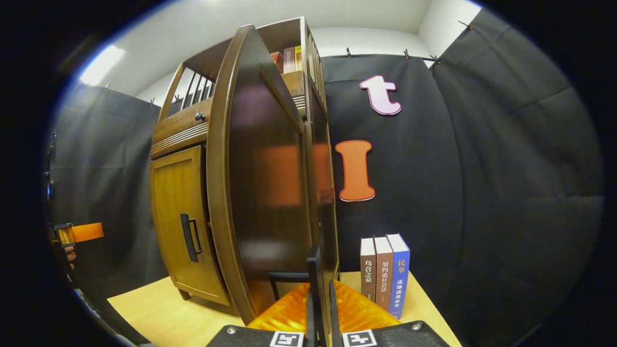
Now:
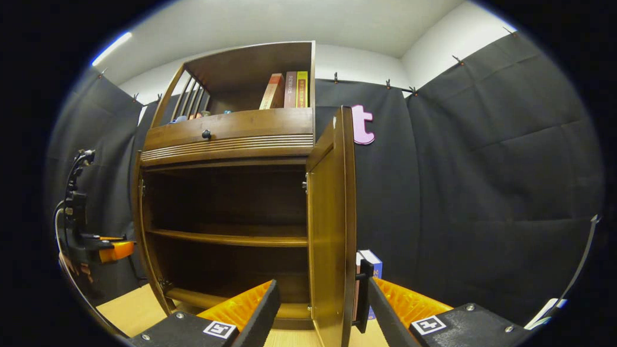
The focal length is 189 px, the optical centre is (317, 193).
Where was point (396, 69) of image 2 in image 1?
[414, 43]
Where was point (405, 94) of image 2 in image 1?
[428, 63]
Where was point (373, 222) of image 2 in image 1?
[410, 202]
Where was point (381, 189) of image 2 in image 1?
[415, 165]
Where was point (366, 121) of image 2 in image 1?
[389, 91]
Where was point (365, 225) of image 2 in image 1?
[400, 205]
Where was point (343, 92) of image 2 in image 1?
[358, 65]
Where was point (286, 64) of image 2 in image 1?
[284, 42]
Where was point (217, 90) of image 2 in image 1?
hidden
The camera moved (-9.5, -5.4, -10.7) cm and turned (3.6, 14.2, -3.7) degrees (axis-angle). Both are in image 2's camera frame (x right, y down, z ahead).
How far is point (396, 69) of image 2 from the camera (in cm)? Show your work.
Same point in image 1: (414, 43)
Lens distortion: too large to triangulate
Estimated depth ≈ 163.2 cm
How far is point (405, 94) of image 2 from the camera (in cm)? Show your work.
Same point in image 1: (428, 63)
Lens distortion: too large to triangulate
Estimated depth ≈ 116.3 cm
